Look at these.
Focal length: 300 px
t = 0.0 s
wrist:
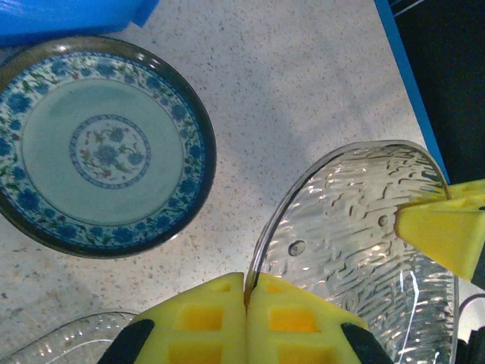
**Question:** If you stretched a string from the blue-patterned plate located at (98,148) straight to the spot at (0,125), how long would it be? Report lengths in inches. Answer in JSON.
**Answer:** {"answer_in": 2.1}

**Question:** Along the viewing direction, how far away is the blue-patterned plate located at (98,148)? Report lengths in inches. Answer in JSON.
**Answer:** {"answer_in": 8.1}

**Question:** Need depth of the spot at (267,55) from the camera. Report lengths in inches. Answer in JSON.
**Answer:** {"answer_in": 12.2}

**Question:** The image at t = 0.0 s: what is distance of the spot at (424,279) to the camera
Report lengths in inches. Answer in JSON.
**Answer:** {"answer_in": 6.6}

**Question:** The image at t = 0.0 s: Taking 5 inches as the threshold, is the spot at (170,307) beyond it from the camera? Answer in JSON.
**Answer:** {"answer": false}

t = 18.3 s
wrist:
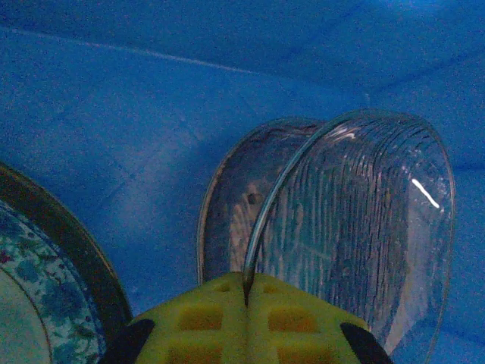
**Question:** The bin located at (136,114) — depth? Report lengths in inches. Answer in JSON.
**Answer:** {"answer_in": 5.1}

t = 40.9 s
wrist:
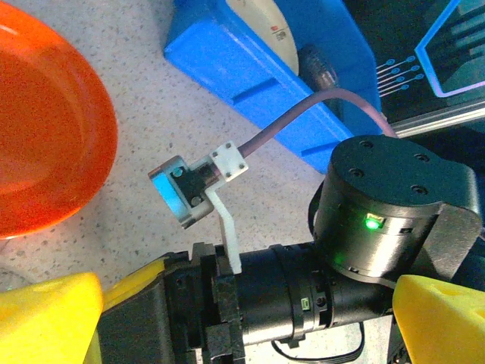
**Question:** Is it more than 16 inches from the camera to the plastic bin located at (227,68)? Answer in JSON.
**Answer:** {"answer": false}

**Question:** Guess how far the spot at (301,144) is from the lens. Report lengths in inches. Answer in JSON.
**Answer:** {"answer_in": 16.6}

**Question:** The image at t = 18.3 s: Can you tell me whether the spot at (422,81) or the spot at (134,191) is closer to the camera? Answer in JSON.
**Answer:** {"answer": "spot at (134,191)"}

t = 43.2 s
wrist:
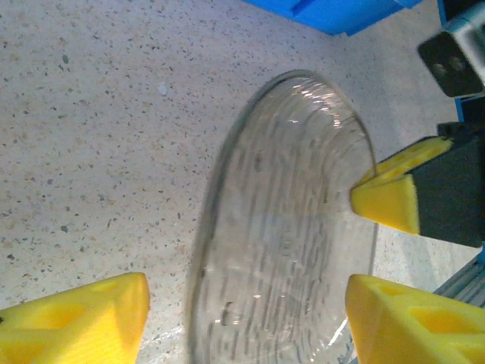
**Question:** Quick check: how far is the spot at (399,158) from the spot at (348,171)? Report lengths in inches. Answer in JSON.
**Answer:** {"answer_in": 1.4}

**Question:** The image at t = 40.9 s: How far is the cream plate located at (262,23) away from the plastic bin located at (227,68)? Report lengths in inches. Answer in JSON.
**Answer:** {"answer_in": 5.9}

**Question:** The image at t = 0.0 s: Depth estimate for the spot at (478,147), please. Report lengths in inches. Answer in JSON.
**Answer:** {"answer_in": 19.5}

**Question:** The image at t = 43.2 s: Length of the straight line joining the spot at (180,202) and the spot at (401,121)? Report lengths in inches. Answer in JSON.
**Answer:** {"answer_in": 15.2}

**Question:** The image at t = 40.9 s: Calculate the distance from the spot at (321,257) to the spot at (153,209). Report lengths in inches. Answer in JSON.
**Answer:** {"answer_in": 6.1}

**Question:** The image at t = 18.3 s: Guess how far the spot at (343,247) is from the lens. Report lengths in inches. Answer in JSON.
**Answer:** {"answer_in": 5.7}

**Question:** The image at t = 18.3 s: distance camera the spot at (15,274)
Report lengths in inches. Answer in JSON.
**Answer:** {"answer_in": 3.4}

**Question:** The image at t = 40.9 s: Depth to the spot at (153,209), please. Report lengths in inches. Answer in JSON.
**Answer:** {"answer_in": 10.3}

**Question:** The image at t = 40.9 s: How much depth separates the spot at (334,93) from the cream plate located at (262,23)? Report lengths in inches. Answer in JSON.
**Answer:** {"answer_in": 7.8}

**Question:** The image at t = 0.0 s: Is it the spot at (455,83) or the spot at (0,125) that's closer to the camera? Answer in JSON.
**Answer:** {"answer": "spot at (0,125)"}

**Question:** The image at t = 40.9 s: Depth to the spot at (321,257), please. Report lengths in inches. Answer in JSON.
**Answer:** {"answer_in": 6.7}

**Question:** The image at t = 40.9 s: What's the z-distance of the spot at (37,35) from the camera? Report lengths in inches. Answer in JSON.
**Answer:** {"answer_in": 7.9}

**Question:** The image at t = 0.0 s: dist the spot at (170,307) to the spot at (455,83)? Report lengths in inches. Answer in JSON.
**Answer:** {"answer_in": 22.9}

